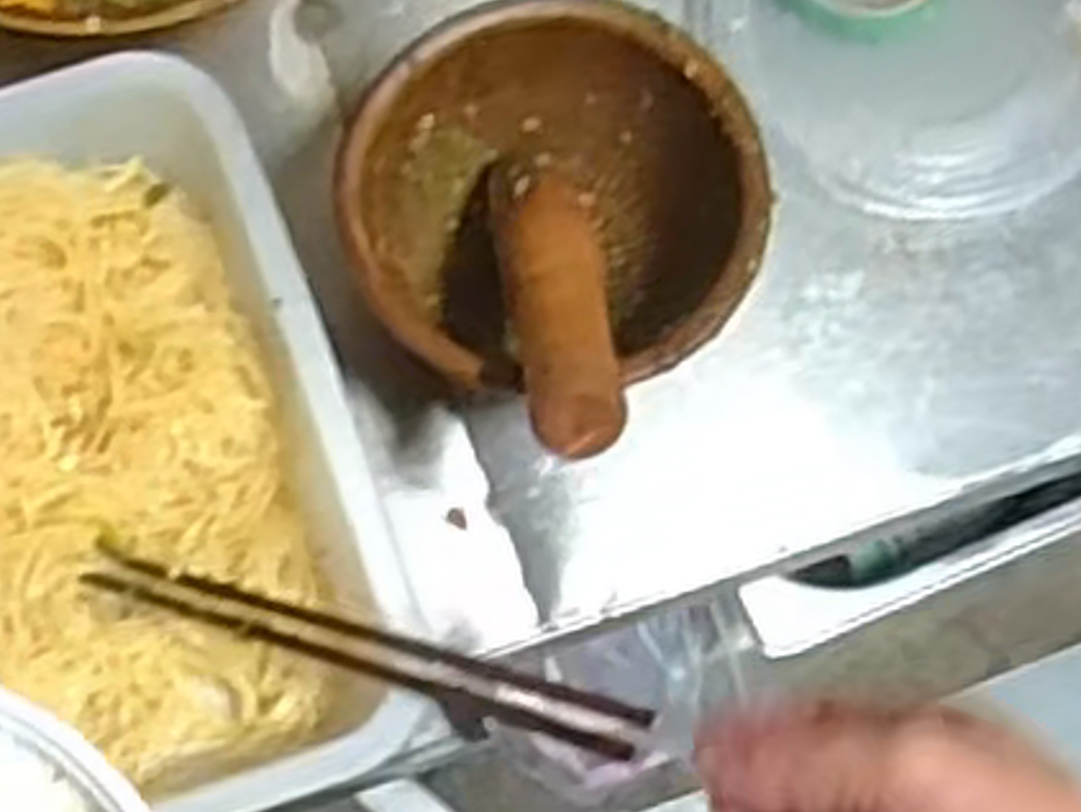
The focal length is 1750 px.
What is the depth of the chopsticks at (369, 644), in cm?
62.2
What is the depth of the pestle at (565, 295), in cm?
60.2
